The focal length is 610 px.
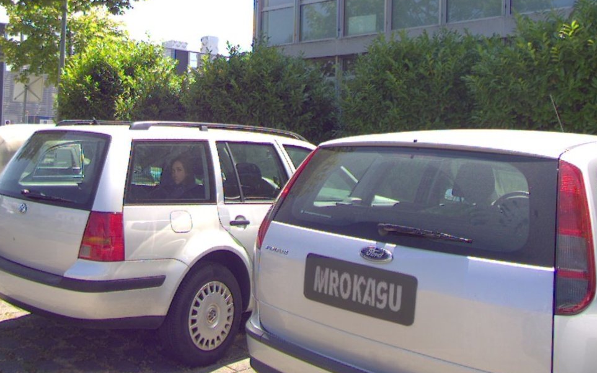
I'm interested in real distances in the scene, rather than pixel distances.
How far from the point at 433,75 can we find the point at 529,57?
5.23 feet

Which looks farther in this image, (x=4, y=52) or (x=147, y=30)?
(x=4, y=52)

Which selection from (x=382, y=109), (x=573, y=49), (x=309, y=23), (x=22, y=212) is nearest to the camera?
(x=22, y=212)

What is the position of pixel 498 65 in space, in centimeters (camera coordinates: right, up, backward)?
(251, 151, -831)

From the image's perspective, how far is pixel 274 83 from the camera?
34.3 ft

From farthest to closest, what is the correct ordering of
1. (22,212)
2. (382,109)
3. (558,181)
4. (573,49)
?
1. (382,109)
2. (573,49)
3. (22,212)
4. (558,181)

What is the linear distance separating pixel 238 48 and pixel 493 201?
9.38 meters

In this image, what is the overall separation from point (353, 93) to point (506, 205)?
24.0ft

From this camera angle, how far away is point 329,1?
1436 centimetres

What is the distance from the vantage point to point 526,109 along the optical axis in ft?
26.2

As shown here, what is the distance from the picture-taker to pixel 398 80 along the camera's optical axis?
9.56 metres

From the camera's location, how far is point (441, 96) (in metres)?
9.25

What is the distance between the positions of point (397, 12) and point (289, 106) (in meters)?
4.33

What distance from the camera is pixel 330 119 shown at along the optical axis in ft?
34.9

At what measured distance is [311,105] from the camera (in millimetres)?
10852

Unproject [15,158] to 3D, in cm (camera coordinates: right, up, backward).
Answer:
(-201, 18, -409)

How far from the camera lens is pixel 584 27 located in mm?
7578

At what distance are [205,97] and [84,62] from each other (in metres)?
4.31

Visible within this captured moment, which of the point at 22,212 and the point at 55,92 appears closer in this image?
the point at 22,212

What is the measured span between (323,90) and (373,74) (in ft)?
3.77

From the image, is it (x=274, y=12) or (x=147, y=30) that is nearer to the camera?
(x=147, y=30)

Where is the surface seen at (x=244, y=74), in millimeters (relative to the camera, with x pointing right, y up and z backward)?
(-951, 1879, -10593)

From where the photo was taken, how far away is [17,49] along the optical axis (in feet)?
59.9
